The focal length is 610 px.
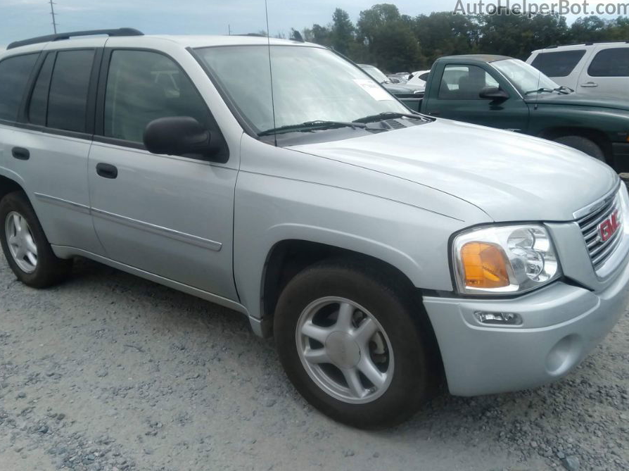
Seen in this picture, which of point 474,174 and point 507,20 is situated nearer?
point 474,174

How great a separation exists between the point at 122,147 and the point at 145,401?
4.71 feet

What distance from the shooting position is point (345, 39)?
3763 millimetres

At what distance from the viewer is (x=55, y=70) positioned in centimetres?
405

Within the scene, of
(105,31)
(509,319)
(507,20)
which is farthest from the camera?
(507,20)

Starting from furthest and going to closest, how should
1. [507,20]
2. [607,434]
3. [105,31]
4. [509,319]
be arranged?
[507,20]
[105,31]
[607,434]
[509,319]

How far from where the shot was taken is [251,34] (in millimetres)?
3911

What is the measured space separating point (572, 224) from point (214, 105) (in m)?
1.76

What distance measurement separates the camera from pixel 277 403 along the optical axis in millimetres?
3025

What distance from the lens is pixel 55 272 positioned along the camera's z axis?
445 centimetres

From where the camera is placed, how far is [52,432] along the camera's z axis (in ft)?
9.21

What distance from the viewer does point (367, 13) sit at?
3791 mm

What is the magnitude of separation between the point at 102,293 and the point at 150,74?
1.82 m

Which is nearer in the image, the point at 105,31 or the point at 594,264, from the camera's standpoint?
the point at 594,264

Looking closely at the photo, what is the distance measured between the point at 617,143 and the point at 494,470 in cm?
533

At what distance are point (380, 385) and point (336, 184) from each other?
0.88 meters

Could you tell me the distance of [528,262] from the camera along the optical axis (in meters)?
2.30

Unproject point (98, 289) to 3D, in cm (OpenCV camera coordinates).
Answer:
(-164, 41, 456)

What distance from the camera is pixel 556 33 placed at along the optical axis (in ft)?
59.9

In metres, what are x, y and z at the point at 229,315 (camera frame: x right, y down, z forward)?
(-0.57, 0.54, 4.07)

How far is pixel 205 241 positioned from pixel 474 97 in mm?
5483

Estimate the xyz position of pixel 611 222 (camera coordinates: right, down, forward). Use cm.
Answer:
(135, -6, 279)

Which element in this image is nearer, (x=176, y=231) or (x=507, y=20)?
(x=176, y=231)
